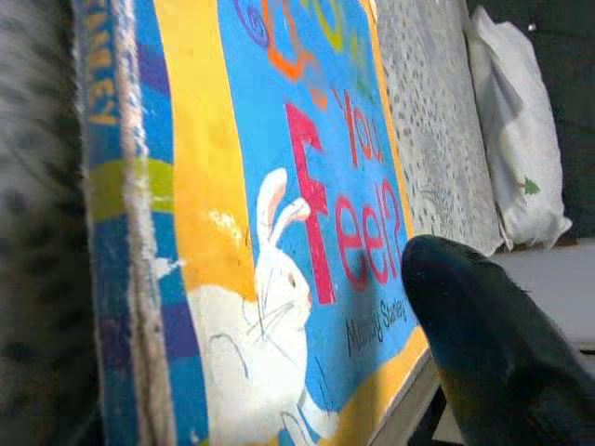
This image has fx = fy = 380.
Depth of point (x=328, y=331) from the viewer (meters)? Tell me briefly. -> I'd say 0.092 metres.
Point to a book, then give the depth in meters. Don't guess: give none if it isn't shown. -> (x=278, y=233), 0.082 metres
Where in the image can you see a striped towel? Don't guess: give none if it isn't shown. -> none
